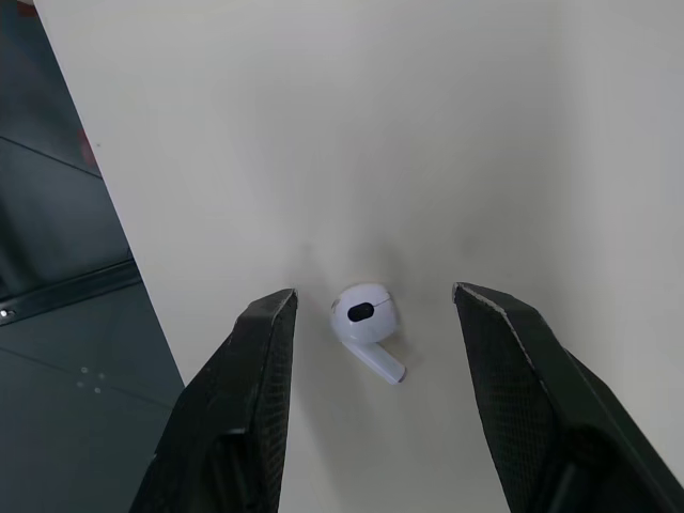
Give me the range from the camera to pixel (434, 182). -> 4.0 inches
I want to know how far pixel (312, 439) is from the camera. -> 4.5 inches
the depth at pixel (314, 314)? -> 4.3 inches
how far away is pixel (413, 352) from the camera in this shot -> 4.3 inches
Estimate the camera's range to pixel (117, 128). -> 3.9 inches
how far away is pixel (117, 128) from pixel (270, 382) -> 2.9 inches
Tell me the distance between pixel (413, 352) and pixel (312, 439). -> 1.5 inches
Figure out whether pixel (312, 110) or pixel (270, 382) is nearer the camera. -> pixel (270, 382)
